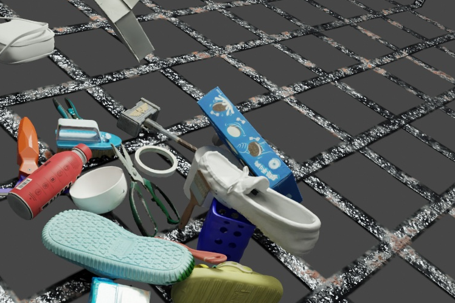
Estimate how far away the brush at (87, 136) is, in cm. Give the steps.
Edge pixels: (55, 132), (121, 144)
Real size across the line of sight: about 13.7 cm
Size in pixels = sqrt((121 - 55)^2 + (144 - 132)^2) = 67 px
Focal length: about 560 px
Distance = focal length * real size / size in pixels = 560 * 13.7 / 67 = 114.5 cm
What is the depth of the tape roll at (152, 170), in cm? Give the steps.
Edge pixels: (134, 161), (178, 161)
Real size across the line of sight: about 9.3 cm
Size in pixels = 178 - 134 = 44 px
Distance = focal length * real size / size in pixels = 560 * 9.3 / 44 = 118.4 cm
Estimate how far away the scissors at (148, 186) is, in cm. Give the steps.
Edge pixels: (111, 146), (157, 223)
Real size across the line of sight: about 16.1 cm
Size in pixels = sqrt((157 - 111)^2 + (223 - 146)^2) = 90 px
Distance = focal length * real size / size in pixels = 560 * 16.1 / 90 = 100.2 cm
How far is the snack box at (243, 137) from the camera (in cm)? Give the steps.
Edge pixels: (205, 95), (300, 202)
Real size across the line of sight: about 28.9 cm
Size in pixels = sqrt((300 - 205)^2 + (202 - 95)^2) = 143 px
Distance = focal length * real size / size in pixels = 560 * 28.9 / 143 = 113.2 cm
